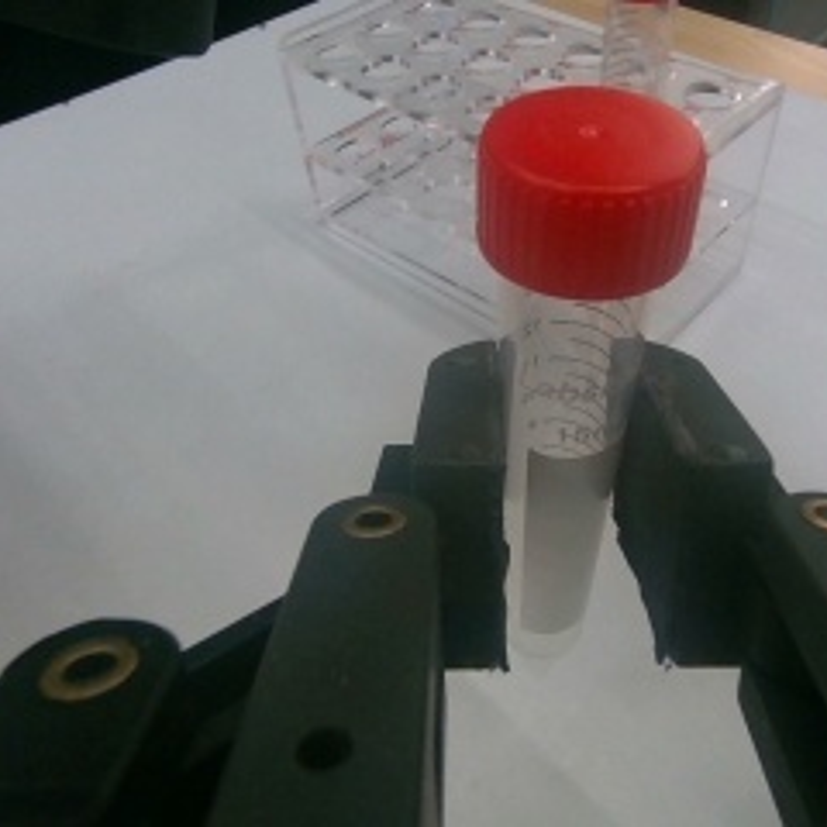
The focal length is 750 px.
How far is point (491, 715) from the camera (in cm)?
17.9
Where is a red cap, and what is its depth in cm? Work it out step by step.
Pixel: (590, 167)
Endpoints: (480, 192), (697, 192)
Size in the image = 697 - 480 = 217 px
Actual size ≈ 1.8 cm
Distance from the camera = focal length × actual size / size in the image = 750 × 1.8 / 217 = 6.2 cm
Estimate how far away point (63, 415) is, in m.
0.246
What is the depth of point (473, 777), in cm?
17.0
